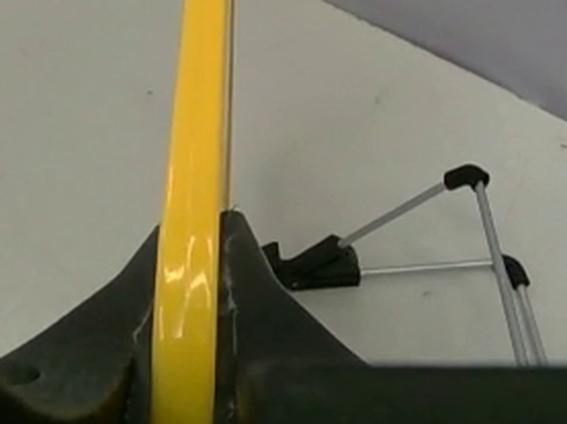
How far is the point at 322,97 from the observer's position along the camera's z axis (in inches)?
23.75

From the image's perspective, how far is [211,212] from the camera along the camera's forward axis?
101 mm

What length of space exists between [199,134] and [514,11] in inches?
19.59

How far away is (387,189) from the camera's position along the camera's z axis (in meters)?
0.55

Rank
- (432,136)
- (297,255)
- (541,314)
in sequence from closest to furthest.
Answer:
(541,314) → (297,255) → (432,136)

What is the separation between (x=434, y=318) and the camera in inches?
19.06

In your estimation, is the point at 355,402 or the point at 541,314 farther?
the point at 541,314

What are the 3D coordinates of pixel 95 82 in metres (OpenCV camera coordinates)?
(-0.150, -0.103, 0.626)

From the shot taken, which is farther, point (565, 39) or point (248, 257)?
point (565, 39)

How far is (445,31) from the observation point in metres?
0.61

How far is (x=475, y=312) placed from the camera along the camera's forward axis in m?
0.48

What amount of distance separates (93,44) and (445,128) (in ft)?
0.97

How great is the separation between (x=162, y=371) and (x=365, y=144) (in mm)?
503

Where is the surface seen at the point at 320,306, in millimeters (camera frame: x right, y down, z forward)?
(22, 56, 492)

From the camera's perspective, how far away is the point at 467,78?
1.997ft

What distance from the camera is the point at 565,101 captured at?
0.58 metres

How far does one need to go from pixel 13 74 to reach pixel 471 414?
2.155 ft

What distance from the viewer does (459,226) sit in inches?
20.65

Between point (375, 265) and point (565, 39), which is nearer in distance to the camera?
point (375, 265)

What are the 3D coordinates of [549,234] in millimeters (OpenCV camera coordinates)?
(167, 13, 517)

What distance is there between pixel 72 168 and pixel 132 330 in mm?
502

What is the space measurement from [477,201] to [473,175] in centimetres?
12.0

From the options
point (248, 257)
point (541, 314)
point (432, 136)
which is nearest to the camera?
point (248, 257)
